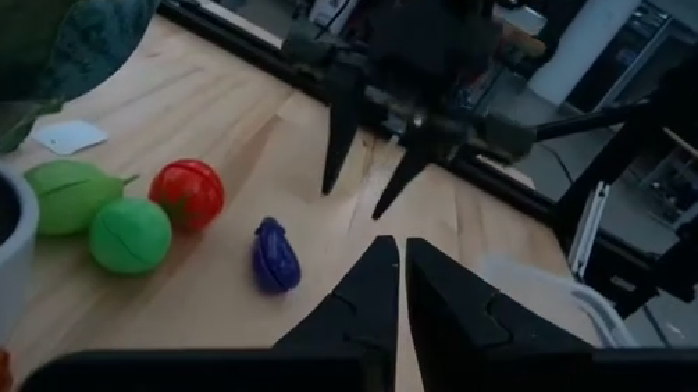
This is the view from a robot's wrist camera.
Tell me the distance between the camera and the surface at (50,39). 6.1 inches from the camera.
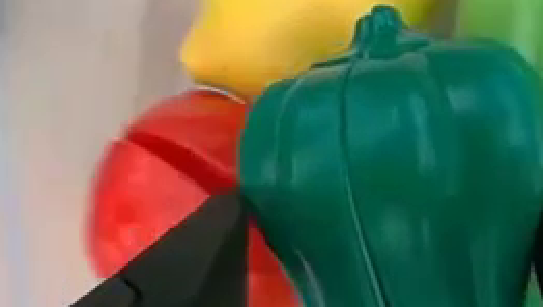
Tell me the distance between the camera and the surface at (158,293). 2.8 inches from the camera.
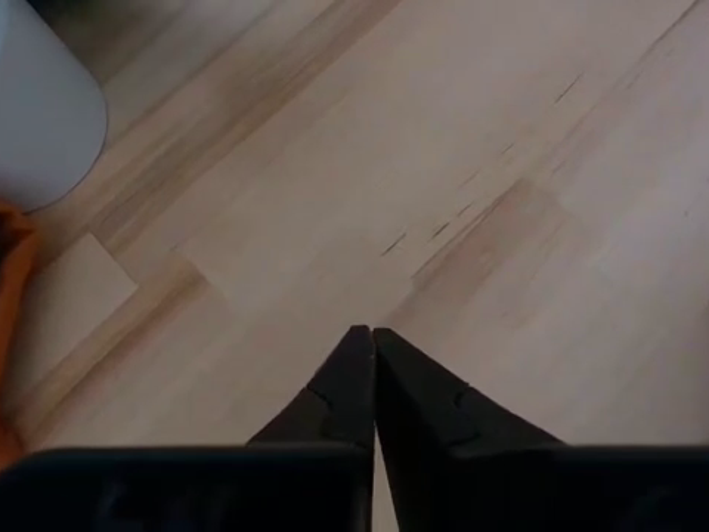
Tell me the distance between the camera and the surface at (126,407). 8.2 inches from the camera.
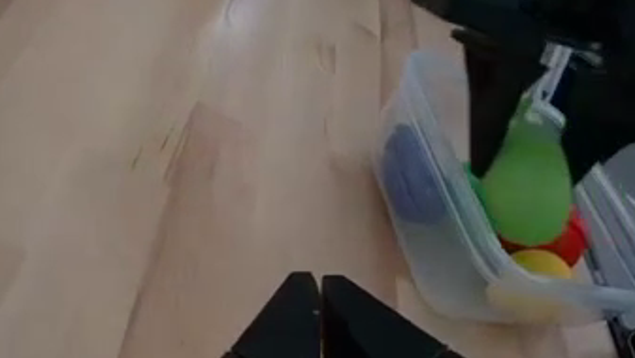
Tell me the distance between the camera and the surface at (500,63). 12.2 inches from the camera.
